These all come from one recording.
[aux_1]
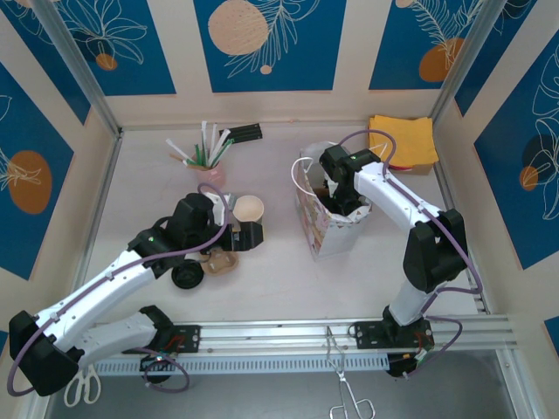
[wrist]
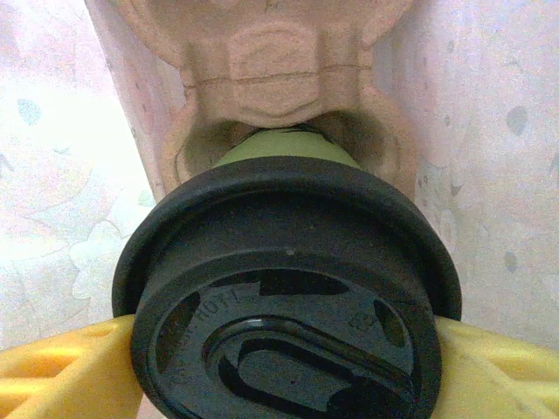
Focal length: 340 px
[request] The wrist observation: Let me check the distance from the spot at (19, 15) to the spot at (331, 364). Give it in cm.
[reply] About 20.1 centimetres.
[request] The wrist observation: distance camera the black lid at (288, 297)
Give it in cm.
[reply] About 7.4 centimetres.
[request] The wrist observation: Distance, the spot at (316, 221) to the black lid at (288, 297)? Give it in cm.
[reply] About 1.7 centimetres.
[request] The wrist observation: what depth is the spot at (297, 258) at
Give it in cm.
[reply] About 6.6 centimetres.
